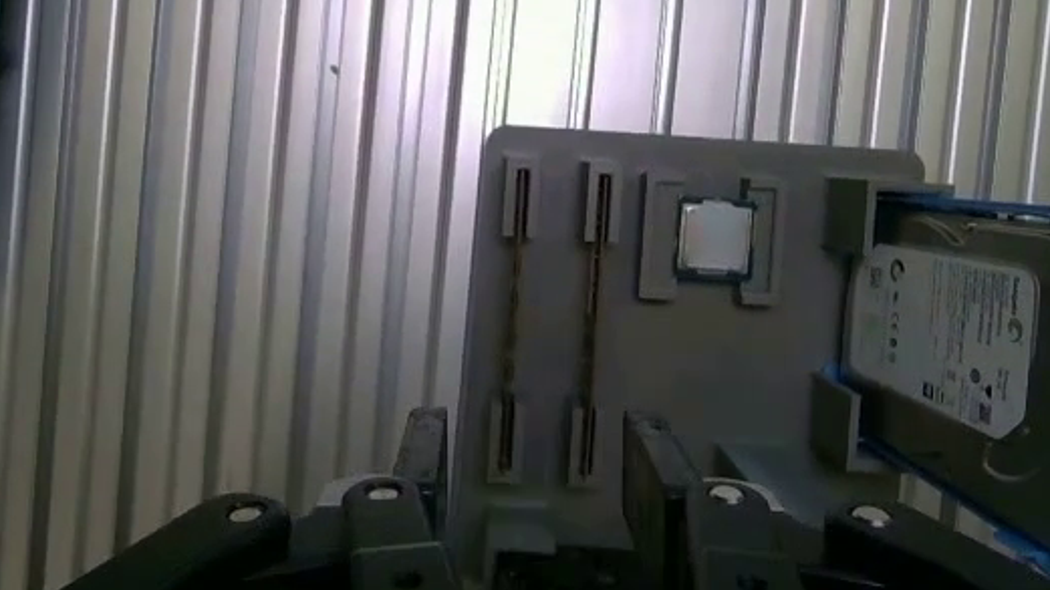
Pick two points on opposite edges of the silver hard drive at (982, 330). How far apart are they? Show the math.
Real span ≈ 10.2 cm
Edges: (982, 218), (982, 514)
Apparent span = 514 - 218 = 296 px
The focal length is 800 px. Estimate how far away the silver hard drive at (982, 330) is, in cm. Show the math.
Distance = focal length * real span / apparent span = 800 * 10.2 / 296 = 27.6 cm
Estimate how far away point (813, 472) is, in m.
0.373
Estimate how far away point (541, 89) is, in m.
0.374
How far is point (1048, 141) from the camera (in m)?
0.379
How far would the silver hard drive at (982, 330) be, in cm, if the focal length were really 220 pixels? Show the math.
Distance = focal length * real span / apparent span = 220 * 10.2 / 296 = 7.6 cm
